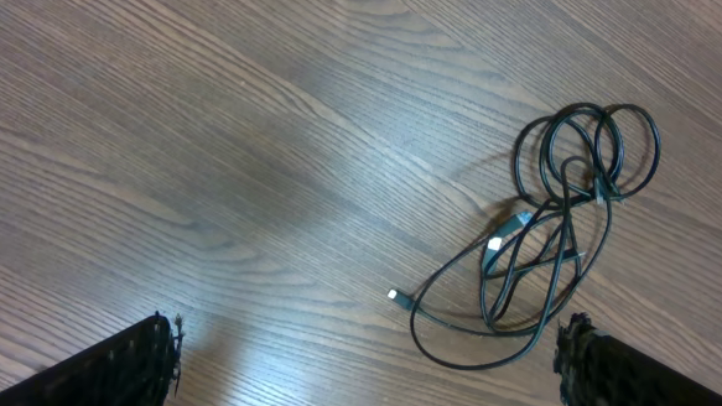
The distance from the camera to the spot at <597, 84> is 0.424 m.
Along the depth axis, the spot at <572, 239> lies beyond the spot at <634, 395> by 0.372 m.
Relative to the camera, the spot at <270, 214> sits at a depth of 0.404 m.
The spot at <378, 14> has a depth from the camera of 0.387 m.
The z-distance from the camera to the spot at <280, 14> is 0.377 m.
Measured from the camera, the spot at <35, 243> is 0.382 m away.
